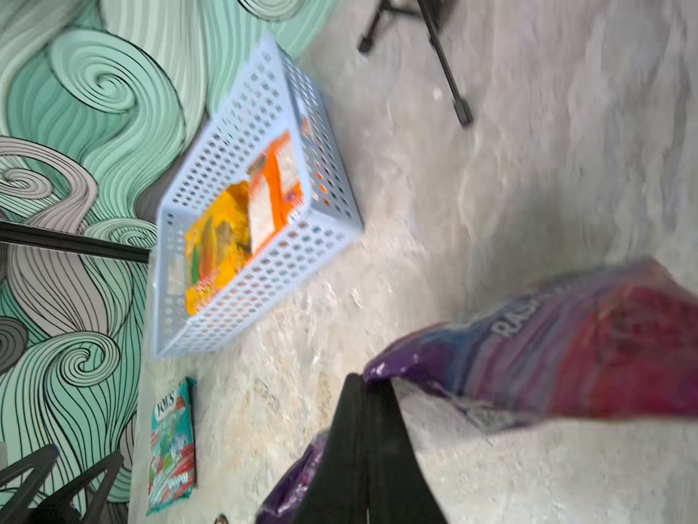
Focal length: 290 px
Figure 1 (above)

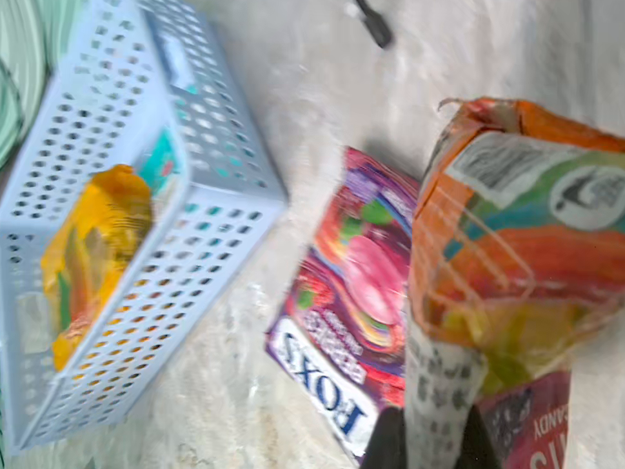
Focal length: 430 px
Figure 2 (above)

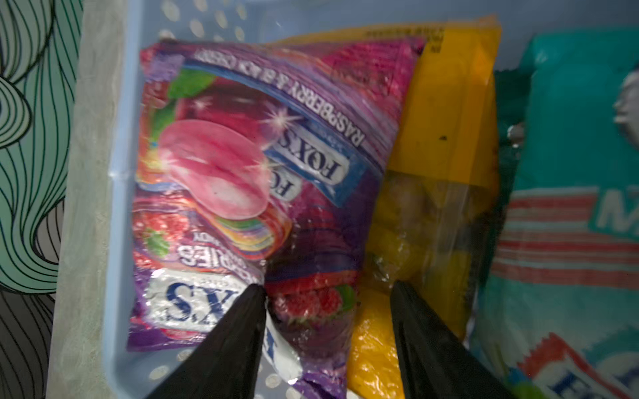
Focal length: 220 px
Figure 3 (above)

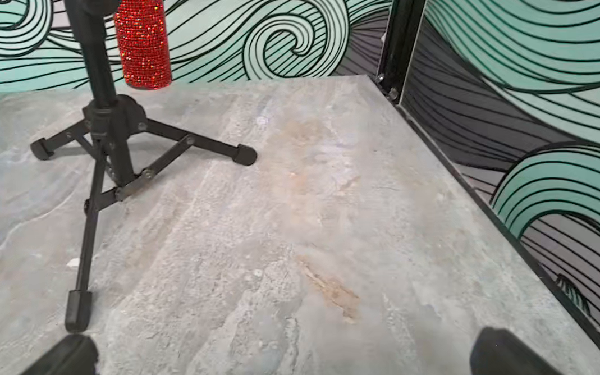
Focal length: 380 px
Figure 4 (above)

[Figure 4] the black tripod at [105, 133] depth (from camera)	0.271 m
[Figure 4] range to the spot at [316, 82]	0.542 m
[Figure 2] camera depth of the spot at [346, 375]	0.259 m
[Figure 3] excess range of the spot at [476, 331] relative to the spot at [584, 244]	0.021 m
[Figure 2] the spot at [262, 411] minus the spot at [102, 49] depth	-0.145 m
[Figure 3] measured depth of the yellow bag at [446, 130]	0.093 m
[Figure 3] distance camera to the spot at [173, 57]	0.092 m
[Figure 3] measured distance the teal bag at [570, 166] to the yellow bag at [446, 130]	0.039 m
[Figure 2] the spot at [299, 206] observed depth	0.338 m
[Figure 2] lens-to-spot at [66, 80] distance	0.482 m
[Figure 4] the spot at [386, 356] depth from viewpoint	0.235 m
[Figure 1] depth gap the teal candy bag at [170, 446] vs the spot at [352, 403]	0.377 m
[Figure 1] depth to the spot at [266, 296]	0.349 m
